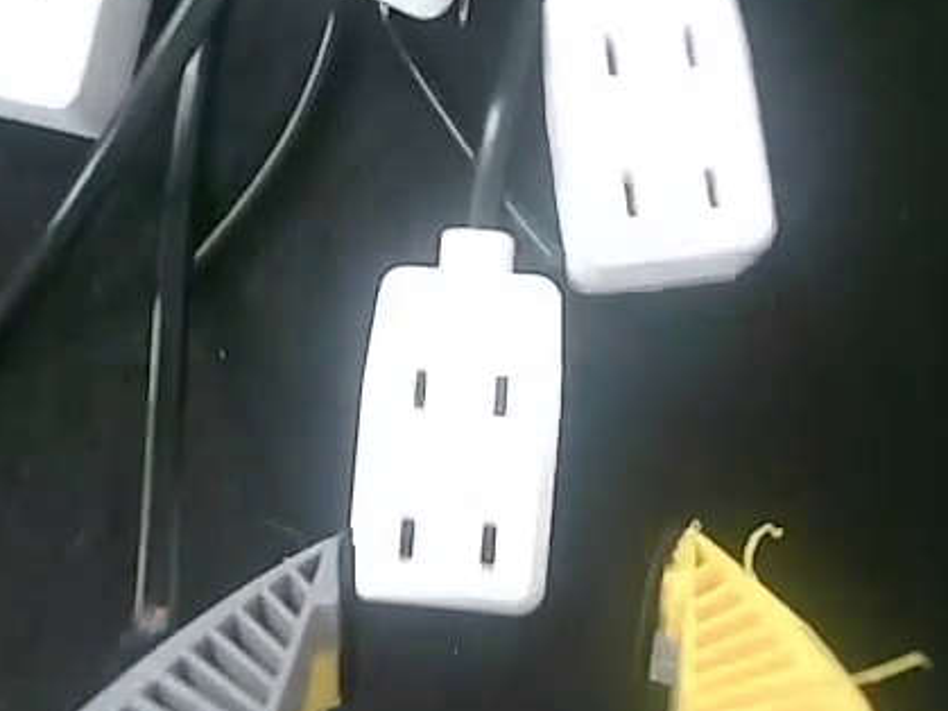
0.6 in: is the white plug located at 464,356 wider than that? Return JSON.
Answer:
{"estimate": true}
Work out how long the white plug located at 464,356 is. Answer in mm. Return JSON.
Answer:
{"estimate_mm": 57}
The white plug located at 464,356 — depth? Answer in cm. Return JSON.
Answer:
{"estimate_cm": 15.0}
